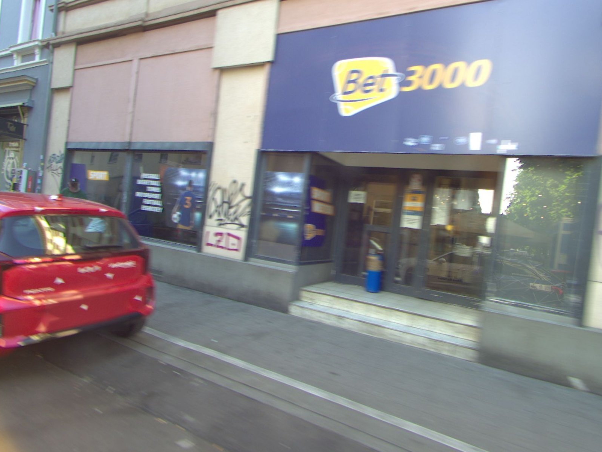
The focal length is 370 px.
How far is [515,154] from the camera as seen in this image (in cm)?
434

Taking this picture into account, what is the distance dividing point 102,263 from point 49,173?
7.71 m

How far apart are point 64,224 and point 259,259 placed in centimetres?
311

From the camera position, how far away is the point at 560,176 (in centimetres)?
436

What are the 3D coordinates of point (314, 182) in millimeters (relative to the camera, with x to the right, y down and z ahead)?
(221, -682, 6057)

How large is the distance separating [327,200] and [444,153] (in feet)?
7.58

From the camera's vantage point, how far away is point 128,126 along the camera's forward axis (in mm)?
7941

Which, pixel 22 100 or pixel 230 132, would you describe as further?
pixel 22 100

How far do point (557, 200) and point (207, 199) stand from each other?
5.33 meters

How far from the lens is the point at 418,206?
6.28 meters

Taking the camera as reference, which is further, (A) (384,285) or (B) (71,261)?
(A) (384,285)

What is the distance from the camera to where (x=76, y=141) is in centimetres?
895

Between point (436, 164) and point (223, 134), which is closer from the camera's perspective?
point (436, 164)

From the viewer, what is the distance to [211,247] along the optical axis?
6.70 meters

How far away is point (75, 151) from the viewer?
29.9 feet

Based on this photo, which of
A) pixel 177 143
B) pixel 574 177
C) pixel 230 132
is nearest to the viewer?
pixel 574 177

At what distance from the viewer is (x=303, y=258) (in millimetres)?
6053

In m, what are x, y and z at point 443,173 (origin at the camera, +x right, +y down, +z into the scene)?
(2.34, -0.83, 6.08)

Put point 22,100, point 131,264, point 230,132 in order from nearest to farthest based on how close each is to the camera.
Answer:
point 131,264
point 230,132
point 22,100

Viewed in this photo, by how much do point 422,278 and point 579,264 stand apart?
7.91 ft

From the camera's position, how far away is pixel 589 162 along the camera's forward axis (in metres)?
4.02

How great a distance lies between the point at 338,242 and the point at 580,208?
3758 mm

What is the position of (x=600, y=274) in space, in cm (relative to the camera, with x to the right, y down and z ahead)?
(326, 51, 393)
